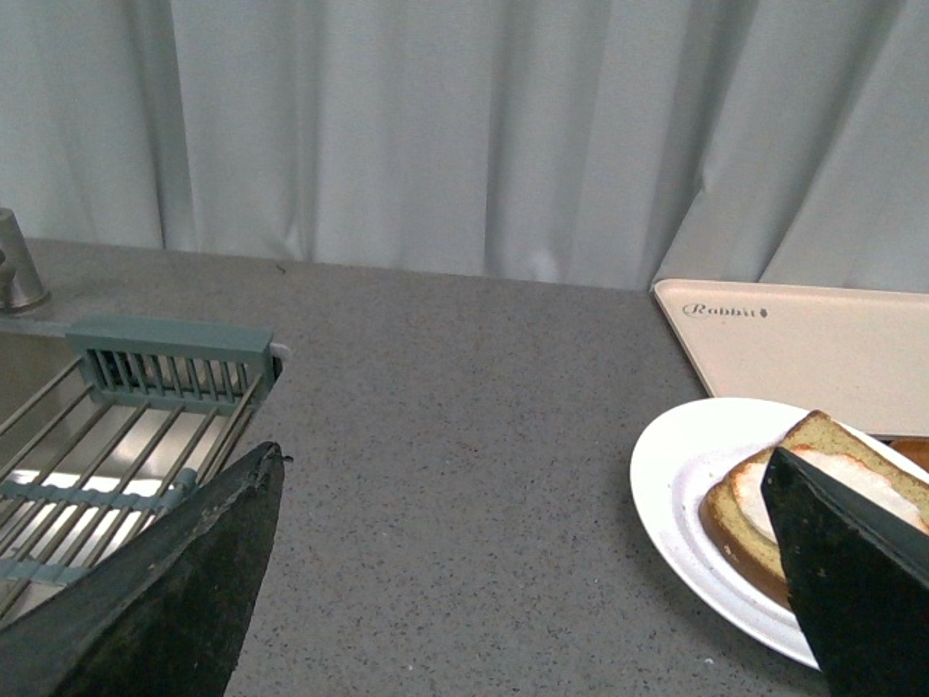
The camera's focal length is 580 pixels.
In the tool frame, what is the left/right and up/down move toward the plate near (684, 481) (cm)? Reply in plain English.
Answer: To center the plate near (684, 481) on the tool axis, the gripper moves 14.8 cm right and 21.8 cm down.
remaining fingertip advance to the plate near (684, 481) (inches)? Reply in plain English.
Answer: The along-axis distance from the fingertips to the plate near (684, 481) works out to 9.3 in.
